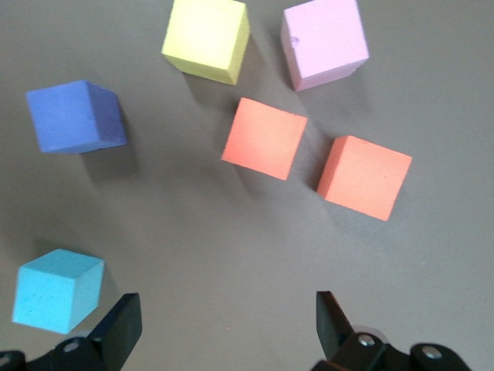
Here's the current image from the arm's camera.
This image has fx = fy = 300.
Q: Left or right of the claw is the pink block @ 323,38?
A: right
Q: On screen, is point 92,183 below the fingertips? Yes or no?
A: no
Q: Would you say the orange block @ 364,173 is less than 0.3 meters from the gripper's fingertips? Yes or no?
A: yes
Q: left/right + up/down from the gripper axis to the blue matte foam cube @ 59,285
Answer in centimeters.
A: left by 17.9 centimeters, down by 5.5 centimeters
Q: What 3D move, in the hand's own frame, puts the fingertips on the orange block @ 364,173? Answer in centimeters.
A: right by 11.7 centimeters, up by 5.9 centimeters, forward by 11.2 centimeters
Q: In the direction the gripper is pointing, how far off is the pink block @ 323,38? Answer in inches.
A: 4.4 inches
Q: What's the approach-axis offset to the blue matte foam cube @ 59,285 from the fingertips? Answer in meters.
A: 0.130 meters
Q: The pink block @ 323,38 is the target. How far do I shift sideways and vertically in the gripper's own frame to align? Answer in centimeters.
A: right by 7.6 centimeters, up by 17.6 centimeters
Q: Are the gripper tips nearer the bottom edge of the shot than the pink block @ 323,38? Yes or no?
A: yes
